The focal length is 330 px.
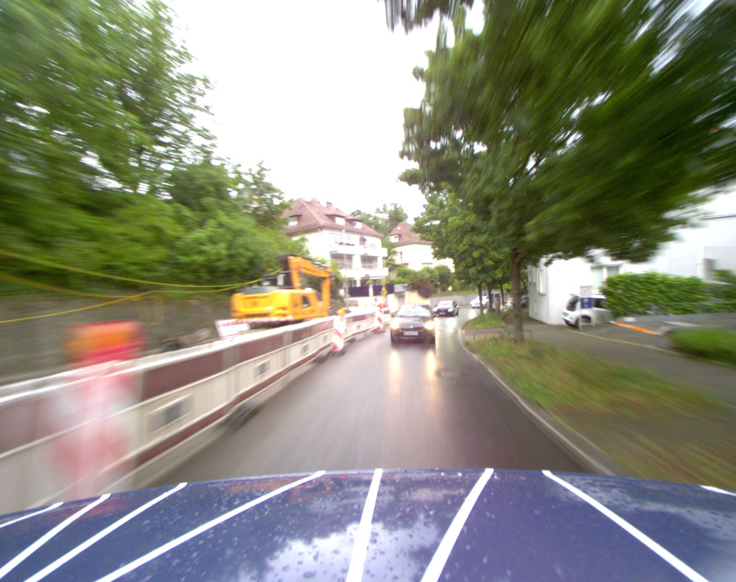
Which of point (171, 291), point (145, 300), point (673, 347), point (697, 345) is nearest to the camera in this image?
point (697, 345)

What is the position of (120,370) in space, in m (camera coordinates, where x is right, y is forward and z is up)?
(-7.82, 10.58, -2.53)

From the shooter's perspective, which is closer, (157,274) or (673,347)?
(673,347)

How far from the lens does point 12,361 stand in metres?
8.70

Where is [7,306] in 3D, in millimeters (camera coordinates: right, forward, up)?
(-9455, 8963, -435)

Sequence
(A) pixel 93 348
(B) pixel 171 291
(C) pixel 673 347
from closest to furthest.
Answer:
1. (C) pixel 673 347
2. (A) pixel 93 348
3. (B) pixel 171 291

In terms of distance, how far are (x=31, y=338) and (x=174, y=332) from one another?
493 cm

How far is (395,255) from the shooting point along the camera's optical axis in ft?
188

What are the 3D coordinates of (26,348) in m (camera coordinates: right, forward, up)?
(-9.12, 9.07, -1.56)

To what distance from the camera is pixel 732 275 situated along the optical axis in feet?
41.4

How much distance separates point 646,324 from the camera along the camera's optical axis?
1117 centimetres

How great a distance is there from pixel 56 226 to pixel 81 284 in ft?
6.25

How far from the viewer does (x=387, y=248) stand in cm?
4643

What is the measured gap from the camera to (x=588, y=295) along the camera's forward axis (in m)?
12.0

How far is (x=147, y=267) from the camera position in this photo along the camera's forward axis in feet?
43.9

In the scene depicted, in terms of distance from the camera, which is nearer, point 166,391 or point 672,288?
point 166,391

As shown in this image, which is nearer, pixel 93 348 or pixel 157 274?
pixel 93 348

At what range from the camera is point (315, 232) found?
37964mm

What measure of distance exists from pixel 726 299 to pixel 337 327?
1354 centimetres

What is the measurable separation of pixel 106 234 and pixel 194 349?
5197 mm

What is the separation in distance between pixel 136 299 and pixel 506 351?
530 inches

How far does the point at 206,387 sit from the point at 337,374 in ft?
13.4

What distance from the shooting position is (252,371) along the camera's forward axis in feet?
16.1
